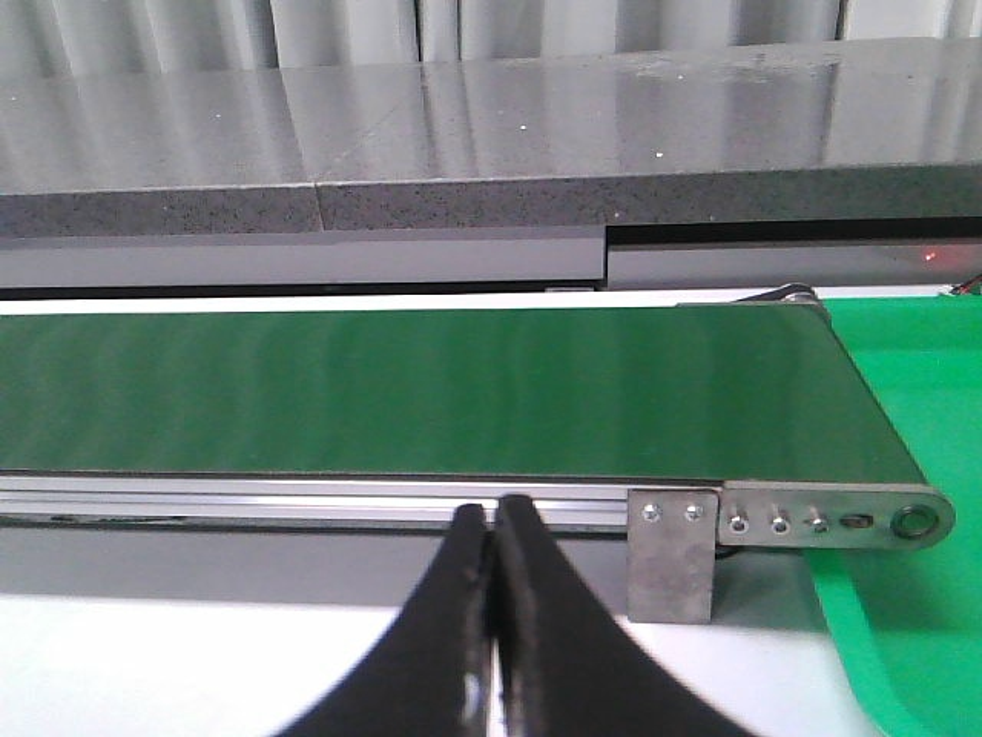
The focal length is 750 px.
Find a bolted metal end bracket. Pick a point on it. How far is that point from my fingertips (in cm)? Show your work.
Where the fingertips would meet: pixel (505, 558), depth: about 11.7 cm
Bolted metal end bracket: pixel (669, 521), depth: about 29.0 cm
Ahead = object depth - fingertip depth = 29.0 - 11.7 = 17.3 cm
Right of the fingertips: about 6.7 cm
Down from the fingertips: about 3.3 cm
Total distance = sqrt(ahead^2 + right^2 + down^2) = sqrt(17.3^2 + 6.7^2 + 3.3^2) = 18.8 cm
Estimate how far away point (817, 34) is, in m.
1.08
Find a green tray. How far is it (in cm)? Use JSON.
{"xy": [901, 613], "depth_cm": 30.9}
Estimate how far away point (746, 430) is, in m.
0.31
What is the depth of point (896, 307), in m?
0.48
